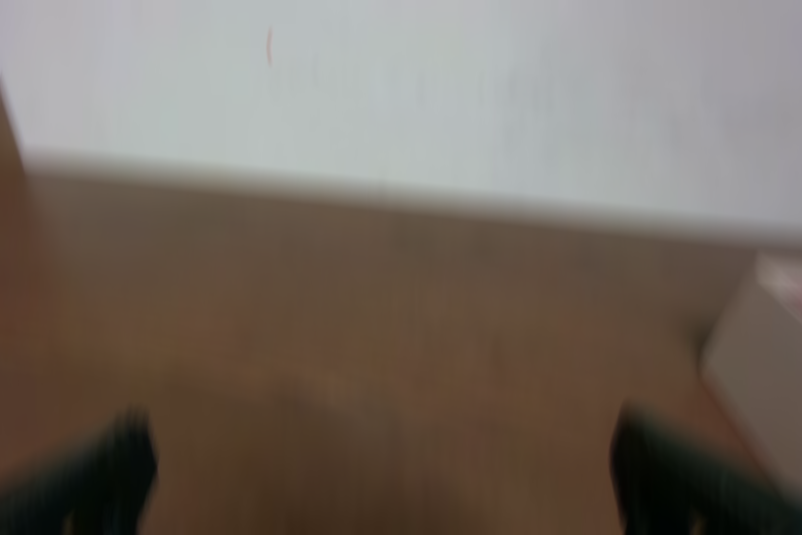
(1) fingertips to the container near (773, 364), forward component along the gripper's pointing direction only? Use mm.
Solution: 165 millimeters.
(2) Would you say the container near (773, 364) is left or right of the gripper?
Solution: Right.
